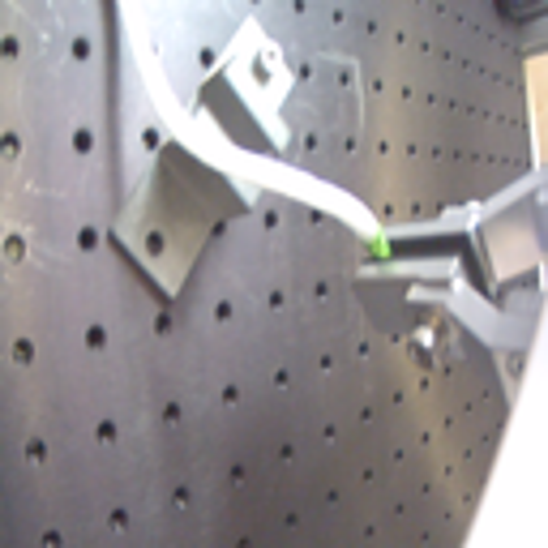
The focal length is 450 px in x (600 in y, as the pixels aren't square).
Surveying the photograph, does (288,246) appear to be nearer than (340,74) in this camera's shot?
Yes

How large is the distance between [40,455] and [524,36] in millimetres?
428

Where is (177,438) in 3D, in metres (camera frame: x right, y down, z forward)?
(-0.037, 0.045, 0.159)

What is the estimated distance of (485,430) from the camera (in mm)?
296

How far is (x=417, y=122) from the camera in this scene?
245 mm

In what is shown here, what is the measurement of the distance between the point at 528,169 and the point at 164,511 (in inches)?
13.70

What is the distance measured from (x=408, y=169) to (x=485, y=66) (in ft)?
0.419

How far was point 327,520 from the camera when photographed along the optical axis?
8.00 inches

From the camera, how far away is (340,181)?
20.7cm

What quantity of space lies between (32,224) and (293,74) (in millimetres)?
119

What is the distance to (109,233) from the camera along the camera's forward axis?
0.144m

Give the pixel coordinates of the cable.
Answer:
(259, 173)

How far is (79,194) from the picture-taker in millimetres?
138

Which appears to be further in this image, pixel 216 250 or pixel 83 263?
pixel 216 250

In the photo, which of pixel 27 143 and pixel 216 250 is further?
pixel 216 250

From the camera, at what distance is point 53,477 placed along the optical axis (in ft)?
0.431

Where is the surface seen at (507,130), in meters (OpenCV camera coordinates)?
(0.182, -0.088, 0.319)

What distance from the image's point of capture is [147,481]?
151 mm

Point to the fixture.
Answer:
(203, 160)
